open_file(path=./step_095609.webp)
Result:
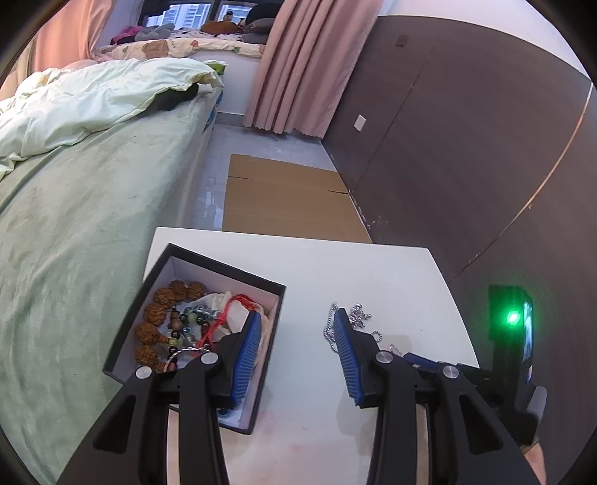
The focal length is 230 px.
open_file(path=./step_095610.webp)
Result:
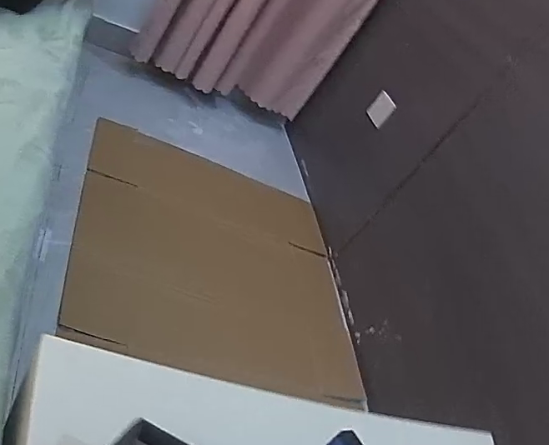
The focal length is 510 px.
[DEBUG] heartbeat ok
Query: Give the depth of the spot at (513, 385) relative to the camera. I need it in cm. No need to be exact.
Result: 83
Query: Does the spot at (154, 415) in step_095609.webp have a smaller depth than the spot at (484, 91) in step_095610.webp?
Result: Yep.
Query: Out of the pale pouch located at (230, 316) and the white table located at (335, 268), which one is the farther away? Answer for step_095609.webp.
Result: white table
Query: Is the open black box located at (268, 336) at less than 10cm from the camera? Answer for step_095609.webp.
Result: Nope.
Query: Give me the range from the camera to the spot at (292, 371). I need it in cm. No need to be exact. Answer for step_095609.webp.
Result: 20
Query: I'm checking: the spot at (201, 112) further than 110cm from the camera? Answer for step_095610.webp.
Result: Yep.
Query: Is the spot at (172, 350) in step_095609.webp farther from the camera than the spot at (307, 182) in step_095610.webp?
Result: Nope.
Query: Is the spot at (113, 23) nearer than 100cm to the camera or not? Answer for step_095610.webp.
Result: Nope.
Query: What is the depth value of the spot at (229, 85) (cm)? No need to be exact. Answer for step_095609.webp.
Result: 121
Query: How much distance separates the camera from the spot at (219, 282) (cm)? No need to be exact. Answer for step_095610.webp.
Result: 110
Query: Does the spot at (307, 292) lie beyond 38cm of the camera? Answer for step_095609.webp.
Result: Nope.
